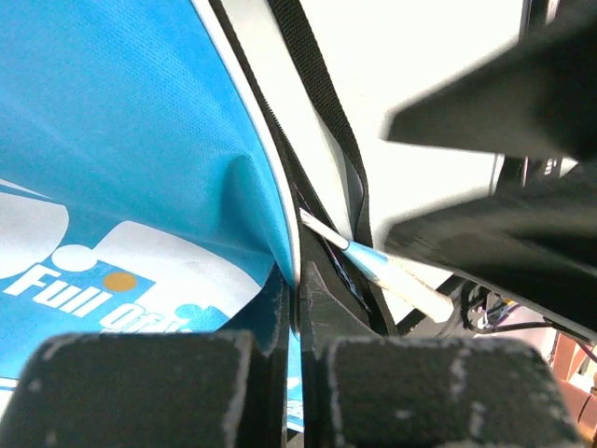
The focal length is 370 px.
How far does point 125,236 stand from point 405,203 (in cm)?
23.6

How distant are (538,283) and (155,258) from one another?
161 millimetres

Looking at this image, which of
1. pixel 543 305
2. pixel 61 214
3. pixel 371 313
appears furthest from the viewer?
pixel 371 313

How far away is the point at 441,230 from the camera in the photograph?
10.1 cm

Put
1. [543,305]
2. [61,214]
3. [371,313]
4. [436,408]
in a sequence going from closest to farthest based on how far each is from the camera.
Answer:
[436,408] → [543,305] → [61,214] → [371,313]

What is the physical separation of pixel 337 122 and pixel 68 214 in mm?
165

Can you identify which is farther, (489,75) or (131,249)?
(131,249)

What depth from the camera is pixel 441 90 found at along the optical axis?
0.128 m

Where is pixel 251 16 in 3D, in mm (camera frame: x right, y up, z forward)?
(-24, 106, 187)

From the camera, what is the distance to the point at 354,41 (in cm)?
23.5

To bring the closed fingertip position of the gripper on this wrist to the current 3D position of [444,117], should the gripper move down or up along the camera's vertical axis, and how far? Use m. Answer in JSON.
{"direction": "up", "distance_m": 0.057}

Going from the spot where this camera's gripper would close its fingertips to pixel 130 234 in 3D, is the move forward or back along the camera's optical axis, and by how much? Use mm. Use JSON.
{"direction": "forward", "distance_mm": 27}

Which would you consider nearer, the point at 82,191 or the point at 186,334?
the point at 186,334

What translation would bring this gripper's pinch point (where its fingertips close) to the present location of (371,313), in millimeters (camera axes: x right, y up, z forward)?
(64, -59, 162)

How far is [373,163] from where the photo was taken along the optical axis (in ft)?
0.935

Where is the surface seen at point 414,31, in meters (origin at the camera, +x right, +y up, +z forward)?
(0.085, 0.141, 0.268)

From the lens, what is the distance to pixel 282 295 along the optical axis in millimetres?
106

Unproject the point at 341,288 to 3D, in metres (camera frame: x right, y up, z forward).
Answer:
(0.034, -0.053, 0.292)

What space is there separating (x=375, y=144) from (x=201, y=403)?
267 millimetres

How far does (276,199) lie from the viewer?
119mm

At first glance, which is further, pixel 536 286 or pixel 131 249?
pixel 131 249

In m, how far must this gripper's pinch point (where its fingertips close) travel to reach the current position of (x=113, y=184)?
0.091

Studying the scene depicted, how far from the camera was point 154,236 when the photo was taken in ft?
0.593

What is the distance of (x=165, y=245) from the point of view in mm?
183

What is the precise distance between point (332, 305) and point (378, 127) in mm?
205

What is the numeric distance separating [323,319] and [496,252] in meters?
0.055

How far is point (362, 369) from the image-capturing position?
0.108 ft
